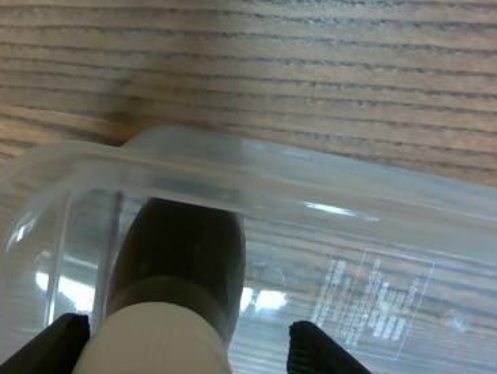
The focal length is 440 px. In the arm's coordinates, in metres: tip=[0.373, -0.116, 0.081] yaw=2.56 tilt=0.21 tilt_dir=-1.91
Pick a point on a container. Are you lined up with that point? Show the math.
Container: pixel (451, 275)
Going straight down, the gripper lands at: (195, 212)
Gap right in the picture ≈ 0.107 m
Gap up in the picture ≈ -0.026 m
Picture right, in the arm's axes = (cos(yaw), sin(yaw)) = (cos(2.56), sin(2.56)) = (-0.836, 0.549)
Picture up, in the arm's axes = (-sin(yaw), cos(yaw)) = (-0.549, -0.836)
Move = gap right * picture right + gap up * picture up = 0.107 * (-0.836, 0.549) + (-0.026) * (-0.549, -0.836) = (-0.075, 0.080) m
Goal = tip + move = (0.373, -0.116) + (-0.075, 0.080) = (0.298, -0.036) m
Distance to move = sqrt((-0.075)^2 + 0.080^2) = 0.110 m
Lined up (within 0.02 m)? 0.110 >= 0.02, so no
